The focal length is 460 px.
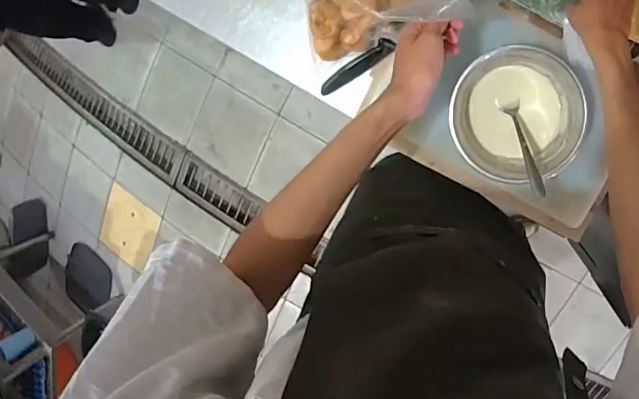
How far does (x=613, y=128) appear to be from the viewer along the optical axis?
38.1 centimetres

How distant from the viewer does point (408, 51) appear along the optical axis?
1.526ft

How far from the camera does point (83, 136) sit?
1.894 metres

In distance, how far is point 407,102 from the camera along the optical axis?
0.465 m

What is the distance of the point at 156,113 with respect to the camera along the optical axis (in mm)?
1818

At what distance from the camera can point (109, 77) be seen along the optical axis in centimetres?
184.8

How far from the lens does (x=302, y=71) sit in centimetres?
66.4

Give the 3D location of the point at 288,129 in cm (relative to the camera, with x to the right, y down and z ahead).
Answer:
(-11.3, -23.8, 159.4)

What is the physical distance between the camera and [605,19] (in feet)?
1.336

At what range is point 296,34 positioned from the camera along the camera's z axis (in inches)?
25.37
